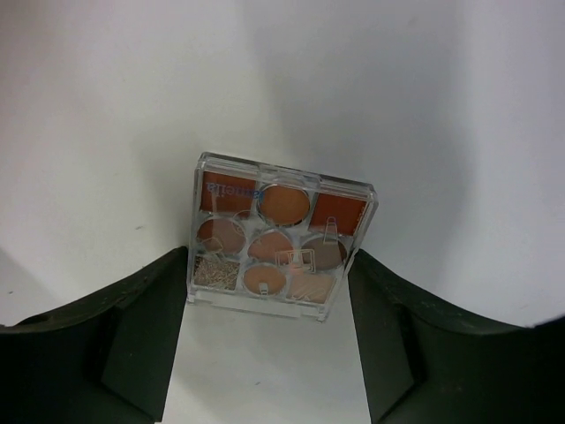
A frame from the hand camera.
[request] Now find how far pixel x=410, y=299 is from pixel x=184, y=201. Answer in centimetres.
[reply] It's about 9 cm.
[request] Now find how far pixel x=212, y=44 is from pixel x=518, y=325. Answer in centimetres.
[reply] It's about 20 cm.
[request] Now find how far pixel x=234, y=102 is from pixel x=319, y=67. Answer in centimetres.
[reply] It's about 3 cm.
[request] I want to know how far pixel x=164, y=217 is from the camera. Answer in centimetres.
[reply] I'd say 14 cm.
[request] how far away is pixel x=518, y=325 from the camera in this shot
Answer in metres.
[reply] About 0.18 m from the camera.
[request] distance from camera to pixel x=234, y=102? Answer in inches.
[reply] The camera is 4 in from pixel x=234, y=102.
